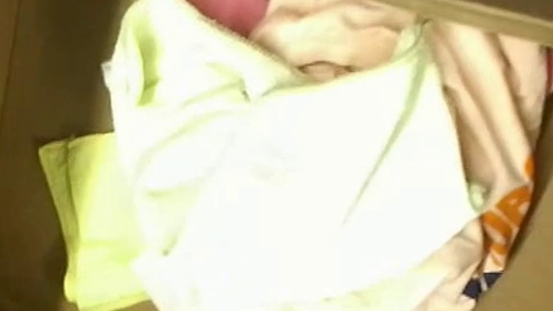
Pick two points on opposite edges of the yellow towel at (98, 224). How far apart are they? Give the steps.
Actual size ≈ 5.7 cm
Edges: (60, 232), (135, 218)
Apparent size = √((135 - 60)² + (232 - 218)²) = 76 px
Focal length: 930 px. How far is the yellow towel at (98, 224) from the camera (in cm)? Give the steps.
Distance = focal length × actual size / apparent size = 930 × 5.7 / 76 = 69.8 cm
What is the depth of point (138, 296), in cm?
66.6
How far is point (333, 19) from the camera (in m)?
0.531
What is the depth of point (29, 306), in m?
0.696
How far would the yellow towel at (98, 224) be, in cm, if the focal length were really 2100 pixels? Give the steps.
Distance = focal length × actual size / apparent size = 2100 × 5.7 / 76 = 157.5 cm
